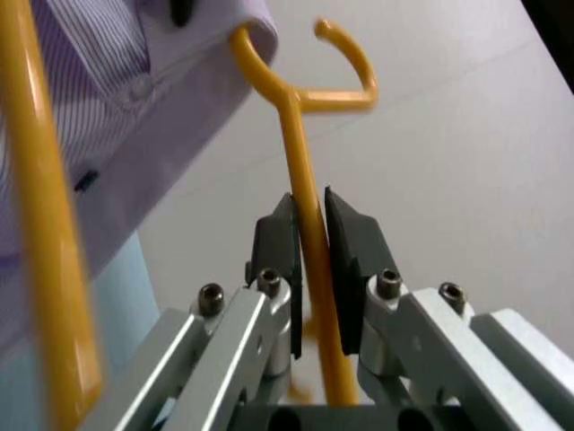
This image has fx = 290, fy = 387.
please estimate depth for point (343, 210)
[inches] 5 inches or so.
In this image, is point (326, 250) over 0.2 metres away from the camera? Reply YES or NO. NO
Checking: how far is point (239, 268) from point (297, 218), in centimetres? ~42 centimetres
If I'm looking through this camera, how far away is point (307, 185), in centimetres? The camera is 13 centimetres from point (307, 185).
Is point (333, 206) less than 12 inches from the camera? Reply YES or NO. YES
